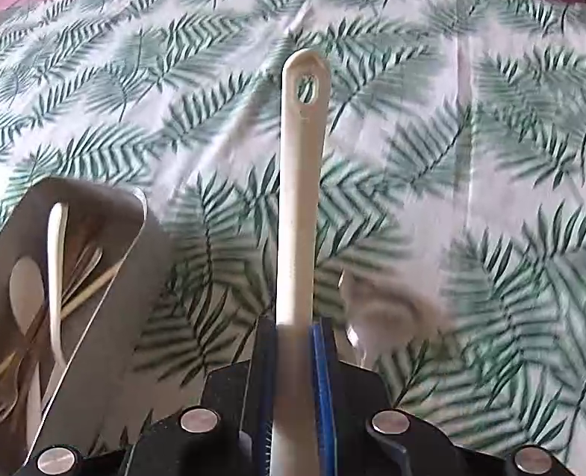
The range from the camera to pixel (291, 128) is 13 cm.
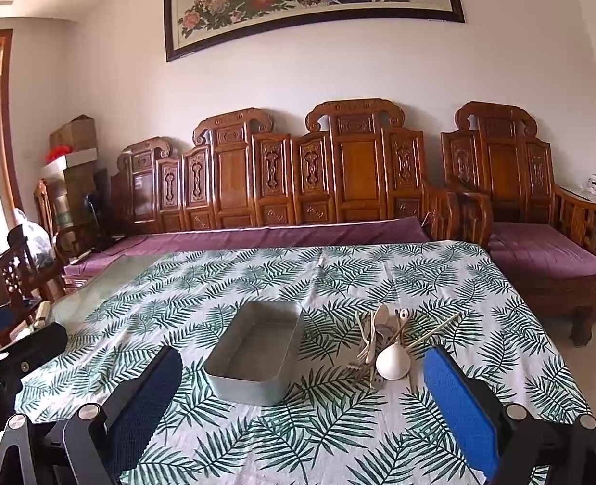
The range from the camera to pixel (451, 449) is 26 cm.
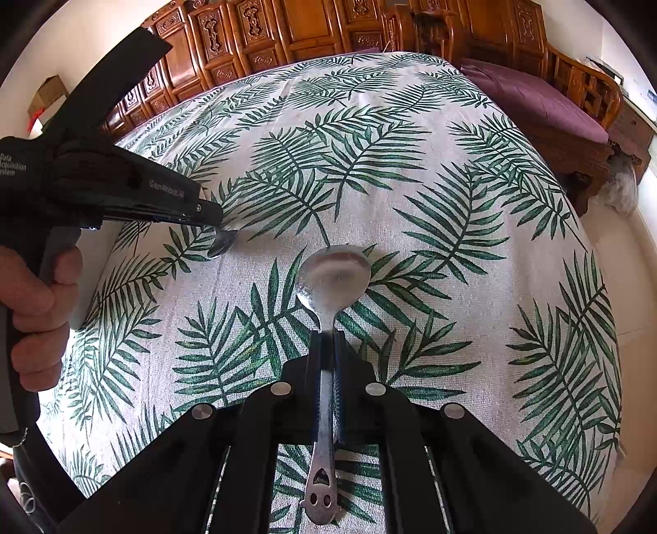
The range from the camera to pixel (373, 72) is 32 cm.
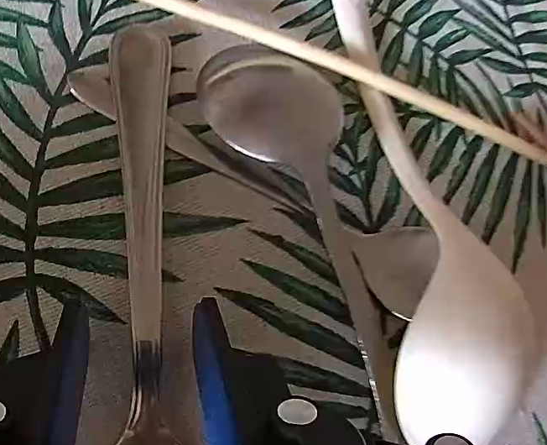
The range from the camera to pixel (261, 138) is 15 cm.
